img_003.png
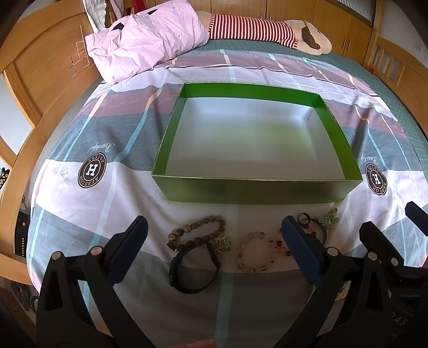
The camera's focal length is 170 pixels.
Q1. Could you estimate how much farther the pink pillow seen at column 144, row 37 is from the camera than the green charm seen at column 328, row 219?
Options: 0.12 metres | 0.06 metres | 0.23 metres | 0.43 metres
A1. 0.23 metres

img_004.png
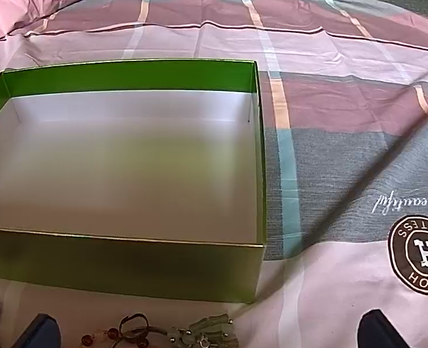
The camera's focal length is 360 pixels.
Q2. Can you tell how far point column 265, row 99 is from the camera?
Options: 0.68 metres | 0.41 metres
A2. 0.41 metres

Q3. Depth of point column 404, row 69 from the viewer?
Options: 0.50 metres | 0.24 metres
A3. 0.50 metres

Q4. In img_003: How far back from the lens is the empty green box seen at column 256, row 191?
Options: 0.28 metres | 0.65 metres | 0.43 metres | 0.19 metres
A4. 0.19 metres

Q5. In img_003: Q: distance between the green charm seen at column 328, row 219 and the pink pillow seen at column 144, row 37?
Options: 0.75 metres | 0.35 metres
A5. 0.75 metres

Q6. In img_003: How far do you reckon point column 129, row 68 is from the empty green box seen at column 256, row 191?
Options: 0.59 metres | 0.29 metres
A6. 0.59 metres

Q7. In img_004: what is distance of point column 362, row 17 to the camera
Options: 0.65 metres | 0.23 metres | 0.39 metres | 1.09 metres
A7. 0.65 metres

